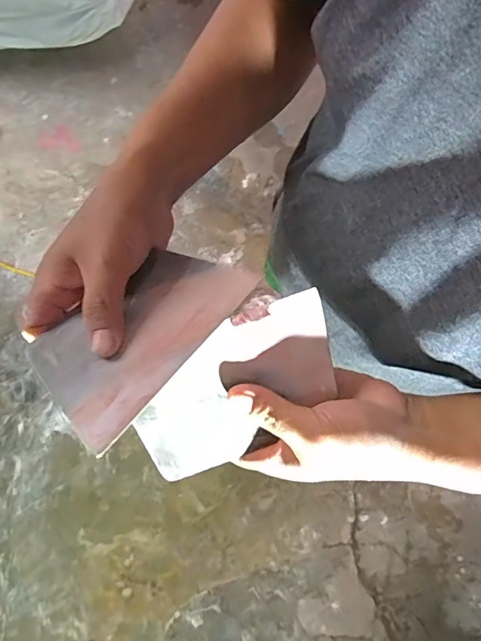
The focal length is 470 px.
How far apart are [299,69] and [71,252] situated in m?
0.25

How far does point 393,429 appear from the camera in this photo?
0.30 metres

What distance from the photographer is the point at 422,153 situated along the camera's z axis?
0.847 feet

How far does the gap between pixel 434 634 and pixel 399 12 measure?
1.54 m

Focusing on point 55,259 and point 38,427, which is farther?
point 38,427

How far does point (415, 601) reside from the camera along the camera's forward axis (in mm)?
1334

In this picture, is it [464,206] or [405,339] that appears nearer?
[464,206]

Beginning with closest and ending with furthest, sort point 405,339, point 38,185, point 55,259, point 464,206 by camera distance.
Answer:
point 464,206, point 55,259, point 405,339, point 38,185

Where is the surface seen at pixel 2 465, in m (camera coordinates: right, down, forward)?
(-0.706, 0.419, 1.439)

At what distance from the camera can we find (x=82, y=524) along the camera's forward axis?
1406 millimetres

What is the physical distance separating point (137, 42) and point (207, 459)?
1.75 m

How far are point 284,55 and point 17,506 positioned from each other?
4.781ft

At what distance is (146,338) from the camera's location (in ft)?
0.96

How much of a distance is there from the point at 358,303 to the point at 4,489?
1.42 m

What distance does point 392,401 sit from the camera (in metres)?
0.32

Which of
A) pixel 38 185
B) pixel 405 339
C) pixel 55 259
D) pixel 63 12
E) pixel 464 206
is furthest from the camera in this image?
pixel 38 185

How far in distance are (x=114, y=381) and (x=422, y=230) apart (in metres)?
0.20

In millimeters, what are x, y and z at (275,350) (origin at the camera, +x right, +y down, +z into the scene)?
(23, 17, 303)

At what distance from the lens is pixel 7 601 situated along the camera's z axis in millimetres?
1372

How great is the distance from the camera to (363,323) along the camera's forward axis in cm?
36.4

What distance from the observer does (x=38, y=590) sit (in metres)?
1.37

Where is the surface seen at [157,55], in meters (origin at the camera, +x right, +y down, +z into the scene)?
(-0.307, -0.982, 1.640)

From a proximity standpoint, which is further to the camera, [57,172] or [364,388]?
[57,172]
